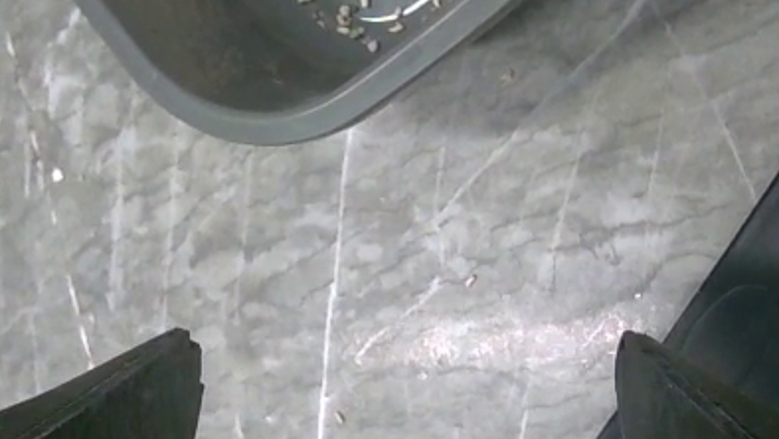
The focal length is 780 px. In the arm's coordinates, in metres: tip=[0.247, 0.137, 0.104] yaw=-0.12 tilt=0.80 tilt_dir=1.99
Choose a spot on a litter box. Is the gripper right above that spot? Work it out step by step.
Litter box: pixel (182, 40)
Spot straight below the gripper: (568, 255)
Error right in the image ≈ -0.096 m
Error up in the image ≈ 0.063 m
Image right, in the arm's axes = (cos(yaw), sin(yaw)) = (cos(-0.12), sin(-0.12)) = (0.993, -0.120)
Image up, in the arm's axes = (-sin(yaw), cos(yaw)) = (0.120, 0.993)
Move = error right × image right + error up × image up = -0.096 × (0.993, -0.120) + 0.063 × (0.120, 0.993) = (-0.088, 0.074) m
Target = tip + move = (0.247, 0.137) + (-0.088, 0.074) = (0.159, 0.211) m
Length of the move = √((-0.088)² + 0.074²) = 0.115 m
Lined up (within 0.02 m)? 0.115 ≥ 0.02, so no
